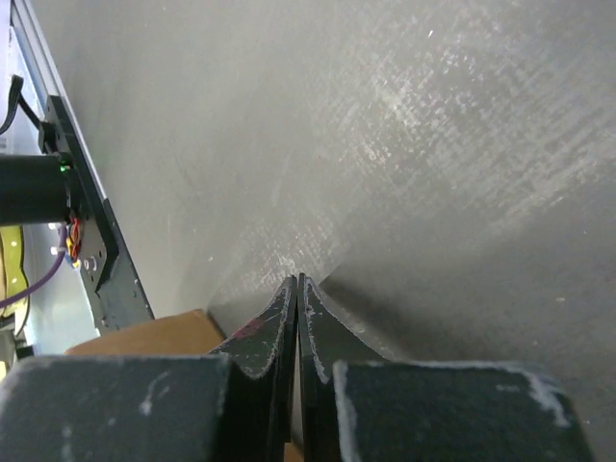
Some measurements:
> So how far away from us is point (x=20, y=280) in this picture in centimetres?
53.2 cm.
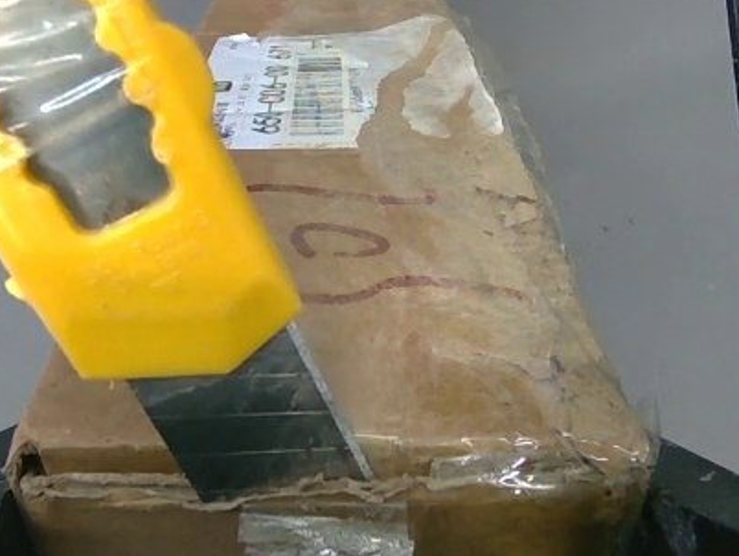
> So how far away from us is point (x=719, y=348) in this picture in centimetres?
27.5 cm.
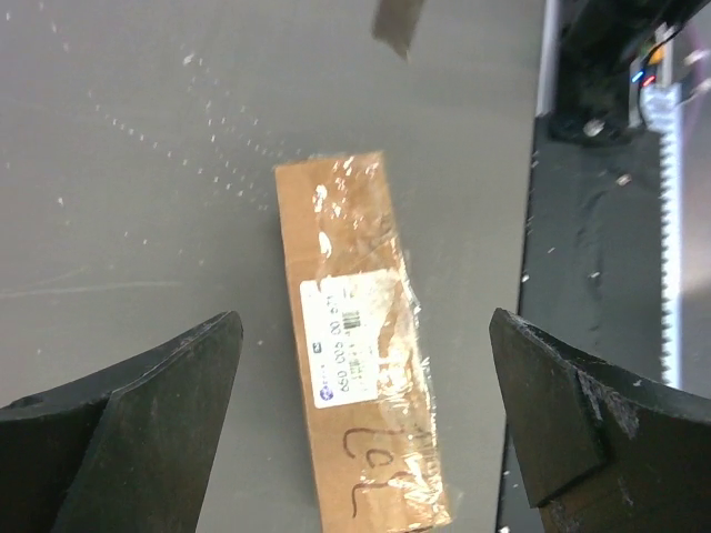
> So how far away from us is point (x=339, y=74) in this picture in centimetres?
38.5 cm.
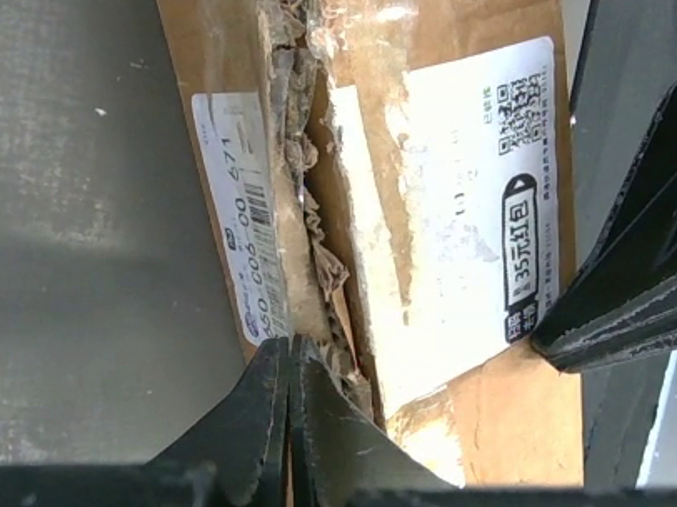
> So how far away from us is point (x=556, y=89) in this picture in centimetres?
16.1 cm.
